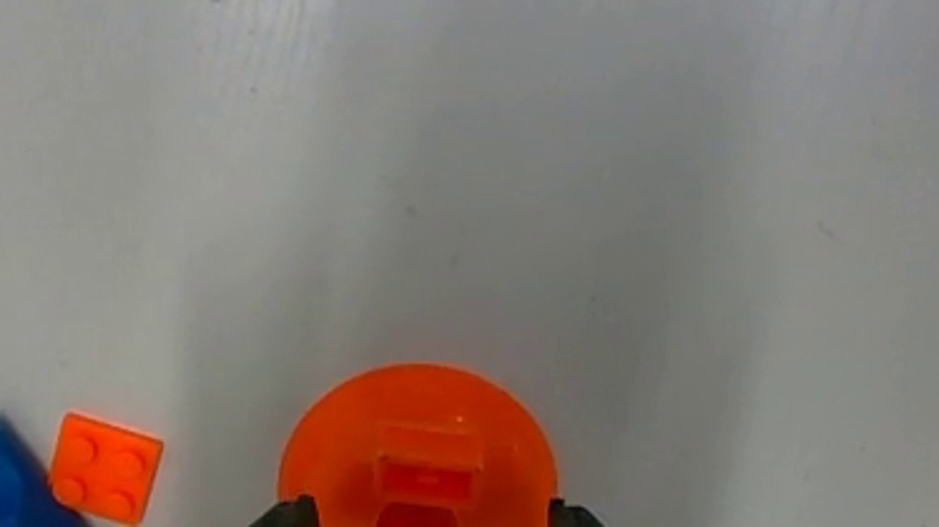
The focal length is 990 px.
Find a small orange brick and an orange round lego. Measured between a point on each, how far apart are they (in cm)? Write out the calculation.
Small orange brick: at (104, 465), depth: about 16.1 cm
Orange round lego: at (428, 475), depth: about 14.7 cm
Gap across the image: about 5.4 cm
Depth gap = 16.1 - 14.7 = 1.4 cm
Total distance = sqrt(gap across the image^2 + depth gap^2) = sqrt(5.4^2 + 1.4^2) = 5.6 cm
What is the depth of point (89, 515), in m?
0.167
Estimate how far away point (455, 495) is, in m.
0.147
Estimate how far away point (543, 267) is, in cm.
15.3
